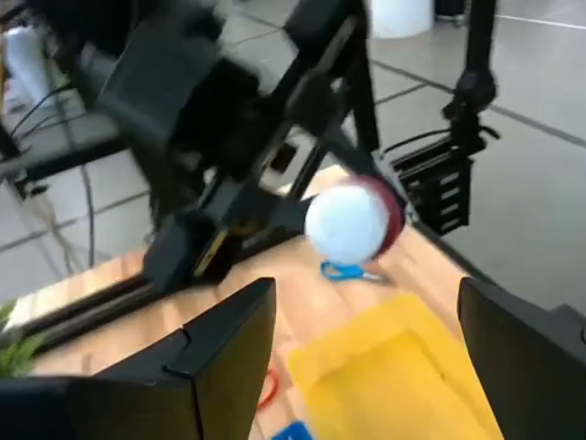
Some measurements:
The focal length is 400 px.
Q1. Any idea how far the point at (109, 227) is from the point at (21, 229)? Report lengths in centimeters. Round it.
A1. About 87cm, straight-line.

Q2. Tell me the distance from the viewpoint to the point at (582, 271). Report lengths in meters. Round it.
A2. It's about 1.52m away.

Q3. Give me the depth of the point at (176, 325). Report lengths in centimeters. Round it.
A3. Roughly 66cm.

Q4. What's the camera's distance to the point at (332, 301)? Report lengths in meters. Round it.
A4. 0.62m or so.

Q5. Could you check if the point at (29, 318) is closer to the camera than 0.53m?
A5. No.

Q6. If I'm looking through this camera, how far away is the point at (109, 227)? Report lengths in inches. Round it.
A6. 103in from the camera.

